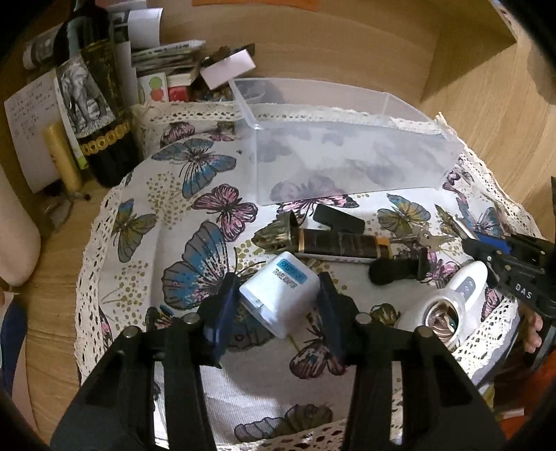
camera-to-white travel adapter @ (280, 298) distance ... 9.9 cm
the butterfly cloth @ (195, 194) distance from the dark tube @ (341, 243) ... 12.8 cm
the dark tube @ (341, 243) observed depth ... 14.6 cm
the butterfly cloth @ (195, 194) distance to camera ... 17.7 cm
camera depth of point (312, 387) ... 9.1 cm
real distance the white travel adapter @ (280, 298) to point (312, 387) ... 5.7 cm
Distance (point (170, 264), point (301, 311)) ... 9.2 cm
